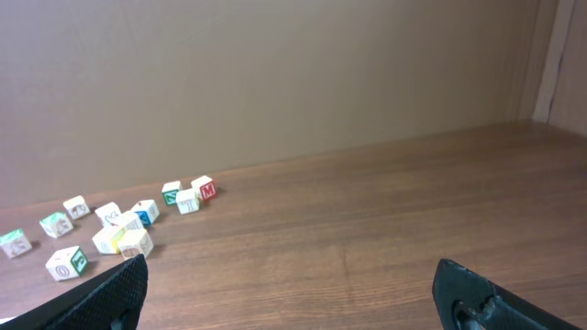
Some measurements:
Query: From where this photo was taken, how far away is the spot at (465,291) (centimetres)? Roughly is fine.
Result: 8 cm
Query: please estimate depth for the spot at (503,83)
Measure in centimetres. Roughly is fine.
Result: 60 cm
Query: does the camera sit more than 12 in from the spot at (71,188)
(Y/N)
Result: Y
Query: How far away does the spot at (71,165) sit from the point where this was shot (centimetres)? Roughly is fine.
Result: 62 cm
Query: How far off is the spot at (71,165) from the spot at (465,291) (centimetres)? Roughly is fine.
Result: 74 cm
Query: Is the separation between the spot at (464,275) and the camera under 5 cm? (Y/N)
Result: N
